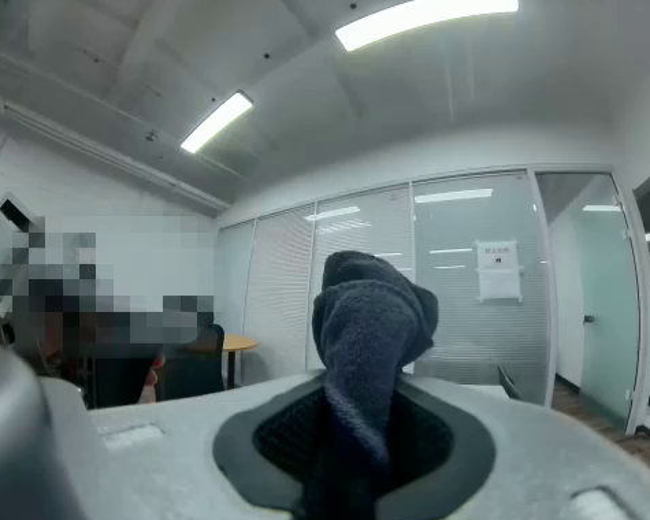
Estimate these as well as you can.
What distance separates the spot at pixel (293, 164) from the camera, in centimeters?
310.1 centimeters
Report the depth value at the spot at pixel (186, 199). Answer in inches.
142.8 inches
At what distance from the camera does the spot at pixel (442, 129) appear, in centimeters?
191.5 centimeters
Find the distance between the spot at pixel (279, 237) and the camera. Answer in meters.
2.829 meters
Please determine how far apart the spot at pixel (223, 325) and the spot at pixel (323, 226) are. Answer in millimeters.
2257 millimeters
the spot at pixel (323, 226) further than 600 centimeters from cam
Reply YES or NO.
NO
